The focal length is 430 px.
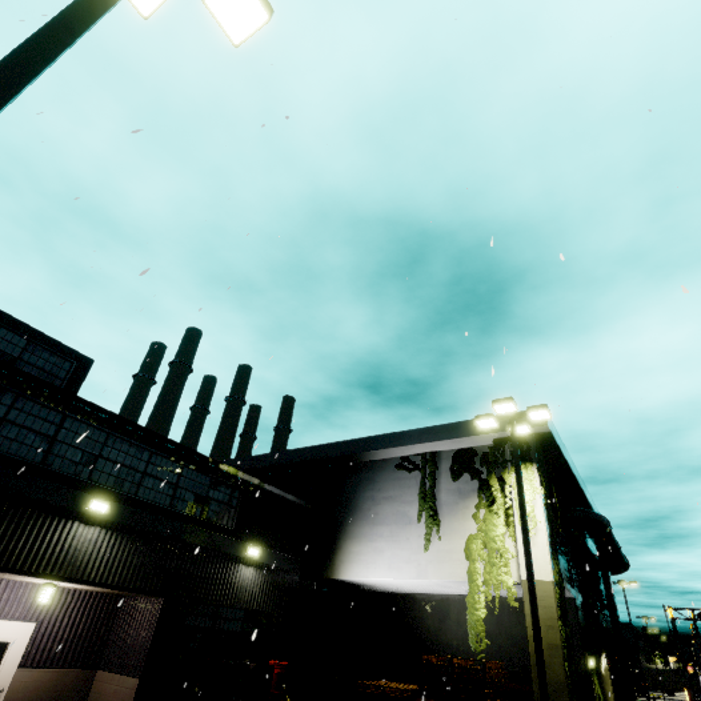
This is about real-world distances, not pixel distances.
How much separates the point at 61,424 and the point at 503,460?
561 inches

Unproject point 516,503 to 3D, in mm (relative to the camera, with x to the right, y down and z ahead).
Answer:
(5819, 5396, 14560)

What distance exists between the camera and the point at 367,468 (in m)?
19.6

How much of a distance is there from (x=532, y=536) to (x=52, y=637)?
14474 mm

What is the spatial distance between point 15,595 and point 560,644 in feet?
49.4

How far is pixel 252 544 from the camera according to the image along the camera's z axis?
15426 millimetres

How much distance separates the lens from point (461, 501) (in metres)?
16.3

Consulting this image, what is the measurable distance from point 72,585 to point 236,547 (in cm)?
517

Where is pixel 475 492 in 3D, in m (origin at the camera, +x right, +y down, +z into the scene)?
(4.86, 5.58, 16.23)

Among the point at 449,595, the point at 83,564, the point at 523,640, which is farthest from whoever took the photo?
the point at 449,595

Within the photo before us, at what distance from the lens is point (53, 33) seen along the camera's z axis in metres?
3.41

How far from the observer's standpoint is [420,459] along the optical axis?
18.3 meters

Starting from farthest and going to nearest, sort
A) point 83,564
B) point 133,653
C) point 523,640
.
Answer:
point 523,640 > point 133,653 > point 83,564

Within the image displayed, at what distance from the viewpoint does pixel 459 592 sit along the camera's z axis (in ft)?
57.7

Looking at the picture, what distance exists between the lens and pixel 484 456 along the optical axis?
55.0 feet

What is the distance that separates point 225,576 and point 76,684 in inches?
179

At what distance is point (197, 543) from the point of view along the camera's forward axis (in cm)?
1368

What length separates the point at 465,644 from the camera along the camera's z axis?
55.9 ft

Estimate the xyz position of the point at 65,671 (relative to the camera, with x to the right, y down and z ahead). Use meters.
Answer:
(-7.79, 8.86, 11.59)

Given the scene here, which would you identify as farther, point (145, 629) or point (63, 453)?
point (145, 629)

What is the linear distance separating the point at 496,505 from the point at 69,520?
13.4m

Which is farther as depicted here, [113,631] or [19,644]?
[113,631]

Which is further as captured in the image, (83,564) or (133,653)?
(133,653)
